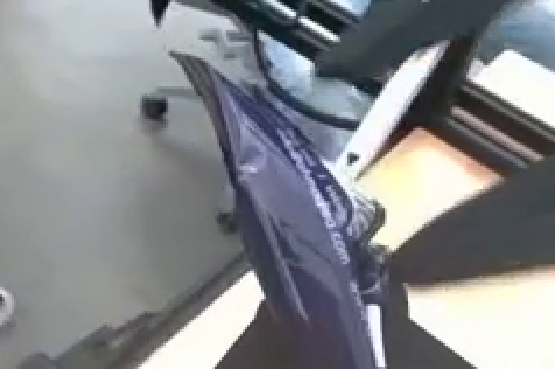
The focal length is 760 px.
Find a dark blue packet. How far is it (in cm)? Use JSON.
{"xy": [308, 220], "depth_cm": 8.1}
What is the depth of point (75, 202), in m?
1.665
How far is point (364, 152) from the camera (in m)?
0.624
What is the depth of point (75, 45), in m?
2.068
